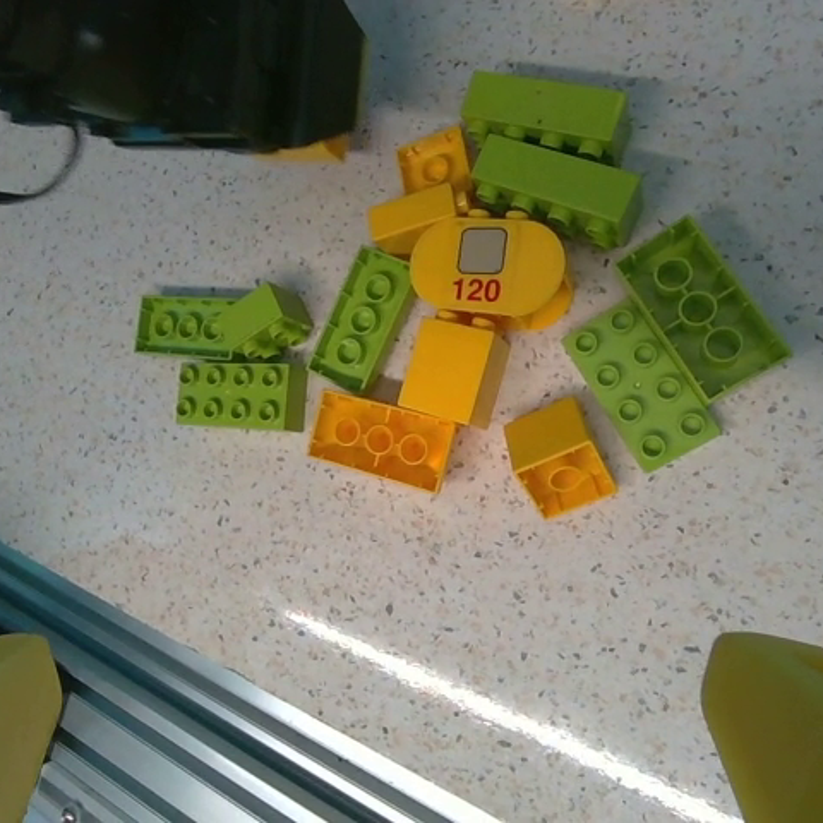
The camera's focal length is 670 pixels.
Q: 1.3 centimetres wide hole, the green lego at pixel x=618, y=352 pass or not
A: Nope.
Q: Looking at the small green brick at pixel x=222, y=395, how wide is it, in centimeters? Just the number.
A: 3.0
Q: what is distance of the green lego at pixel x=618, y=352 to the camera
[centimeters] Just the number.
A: 26.5
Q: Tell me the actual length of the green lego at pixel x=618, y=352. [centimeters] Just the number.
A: 6.2
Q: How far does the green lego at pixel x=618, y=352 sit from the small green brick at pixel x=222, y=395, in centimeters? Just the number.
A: 18.2
